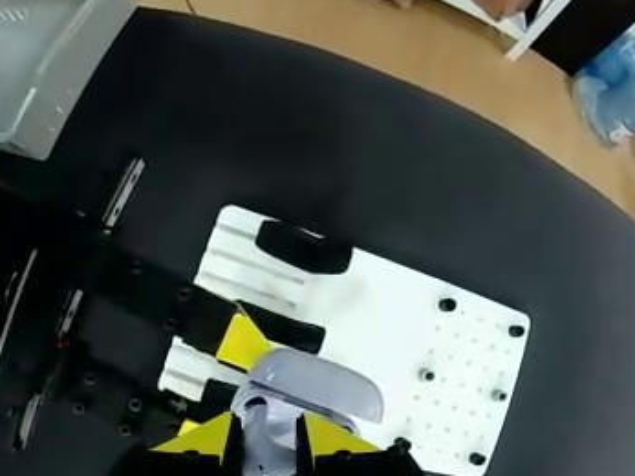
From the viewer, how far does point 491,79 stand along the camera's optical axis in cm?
139.0

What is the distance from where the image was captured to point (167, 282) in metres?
0.133

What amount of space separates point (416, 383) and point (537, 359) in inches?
5.54

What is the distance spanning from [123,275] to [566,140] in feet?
5.846

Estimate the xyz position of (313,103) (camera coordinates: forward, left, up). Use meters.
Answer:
(0.345, 0.002, 0.125)

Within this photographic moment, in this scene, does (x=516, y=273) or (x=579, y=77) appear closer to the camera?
(x=516, y=273)

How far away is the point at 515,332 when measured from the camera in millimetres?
311

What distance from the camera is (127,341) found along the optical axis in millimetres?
266

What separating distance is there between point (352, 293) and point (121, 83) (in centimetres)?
29.1

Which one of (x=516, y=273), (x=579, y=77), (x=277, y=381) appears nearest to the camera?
(x=277, y=381)

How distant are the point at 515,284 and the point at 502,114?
1270mm

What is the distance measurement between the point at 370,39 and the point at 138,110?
4.106 ft

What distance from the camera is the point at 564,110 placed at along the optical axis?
1444 mm

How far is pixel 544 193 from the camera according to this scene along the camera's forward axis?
37.0 centimetres

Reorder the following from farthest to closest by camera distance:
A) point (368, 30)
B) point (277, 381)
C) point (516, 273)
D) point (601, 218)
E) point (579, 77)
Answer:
point (579, 77) > point (368, 30) > point (601, 218) > point (516, 273) > point (277, 381)

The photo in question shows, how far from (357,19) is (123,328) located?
145.9 cm

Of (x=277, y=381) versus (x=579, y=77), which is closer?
(x=277, y=381)

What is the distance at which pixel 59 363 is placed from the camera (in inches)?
4.62

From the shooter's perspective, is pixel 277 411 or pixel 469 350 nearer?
pixel 277 411

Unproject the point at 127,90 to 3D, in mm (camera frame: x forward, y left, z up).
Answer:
(319, 176, 146)

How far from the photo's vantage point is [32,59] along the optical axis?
0.323m

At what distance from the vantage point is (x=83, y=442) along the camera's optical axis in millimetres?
238

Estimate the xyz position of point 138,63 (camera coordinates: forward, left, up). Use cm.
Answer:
(32.8, 17.2, 17.9)
